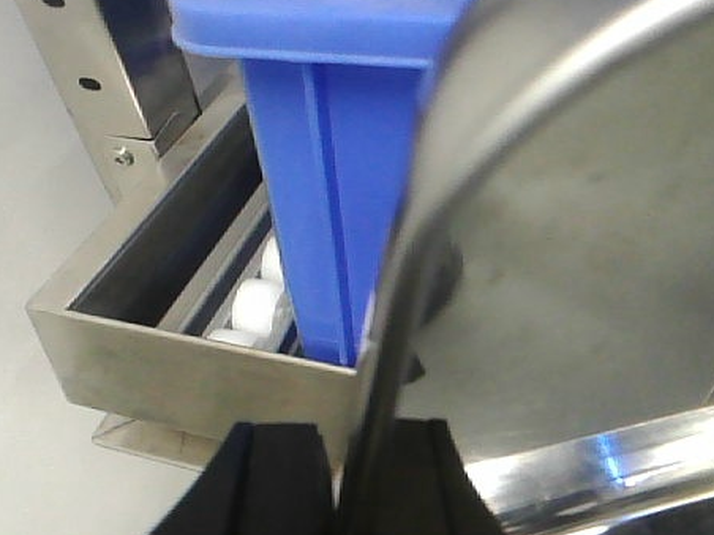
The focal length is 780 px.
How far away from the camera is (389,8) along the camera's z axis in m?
0.218

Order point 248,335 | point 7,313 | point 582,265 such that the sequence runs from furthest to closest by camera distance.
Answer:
1. point 7,313
2. point 248,335
3. point 582,265

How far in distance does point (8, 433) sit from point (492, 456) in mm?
498

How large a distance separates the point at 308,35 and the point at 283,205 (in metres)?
0.087

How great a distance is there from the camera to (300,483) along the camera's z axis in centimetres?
9.5

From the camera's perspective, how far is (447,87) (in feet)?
0.323

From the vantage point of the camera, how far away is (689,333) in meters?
0.270

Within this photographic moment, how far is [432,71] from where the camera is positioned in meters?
0.225

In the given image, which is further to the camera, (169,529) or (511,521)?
(511,521)

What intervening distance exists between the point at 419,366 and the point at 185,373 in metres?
0.185

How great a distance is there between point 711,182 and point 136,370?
0.269 metres

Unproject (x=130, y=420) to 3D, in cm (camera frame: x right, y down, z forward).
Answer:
(-13.7, 9.2, 46.7)

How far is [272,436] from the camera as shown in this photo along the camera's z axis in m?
0.105

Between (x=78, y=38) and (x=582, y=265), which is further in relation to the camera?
(x=78, y=38)

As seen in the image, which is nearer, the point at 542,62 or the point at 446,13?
the point at 542,62

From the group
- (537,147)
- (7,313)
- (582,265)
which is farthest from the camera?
(7,313)

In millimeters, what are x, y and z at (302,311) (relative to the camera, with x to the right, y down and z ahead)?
(-24, 20, 347)

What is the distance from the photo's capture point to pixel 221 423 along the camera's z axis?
37.3 cm

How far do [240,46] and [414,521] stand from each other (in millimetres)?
182

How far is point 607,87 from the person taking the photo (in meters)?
0.148

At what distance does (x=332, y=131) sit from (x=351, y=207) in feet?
0.122

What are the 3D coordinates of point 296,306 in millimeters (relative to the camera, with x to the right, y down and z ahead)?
(-27, 18, 349)

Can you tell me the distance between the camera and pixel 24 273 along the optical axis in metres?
0.603
